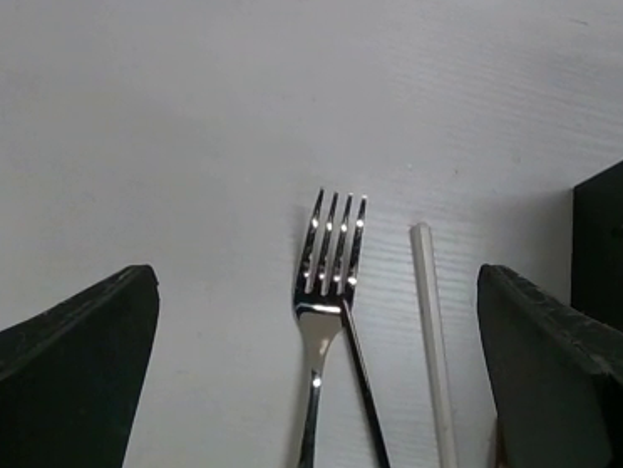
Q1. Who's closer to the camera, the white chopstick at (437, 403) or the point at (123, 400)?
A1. the point at (123, 400)

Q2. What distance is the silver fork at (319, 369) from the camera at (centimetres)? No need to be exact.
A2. 28 centimetres

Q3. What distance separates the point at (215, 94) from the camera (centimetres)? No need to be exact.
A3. 30 centimetres

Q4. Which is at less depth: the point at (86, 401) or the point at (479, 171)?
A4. the point at (86, 401)

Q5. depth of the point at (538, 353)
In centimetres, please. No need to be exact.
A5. 10 centimetres

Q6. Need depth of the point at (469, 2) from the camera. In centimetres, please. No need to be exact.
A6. 33 centimetres

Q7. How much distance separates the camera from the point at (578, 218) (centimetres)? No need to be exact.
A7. 31 centimetres

